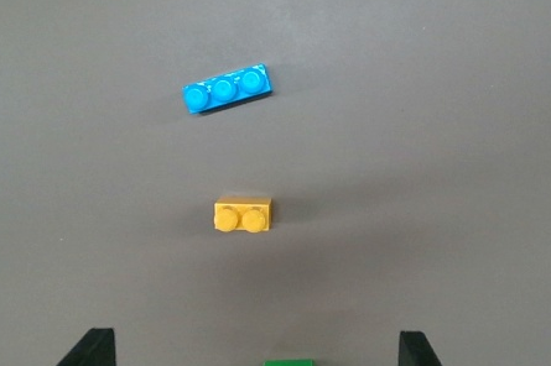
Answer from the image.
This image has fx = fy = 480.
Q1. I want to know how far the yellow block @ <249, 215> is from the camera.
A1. I'd say 21.3 inches.

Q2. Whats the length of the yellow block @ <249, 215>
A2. It comes to about 2.5 inches.

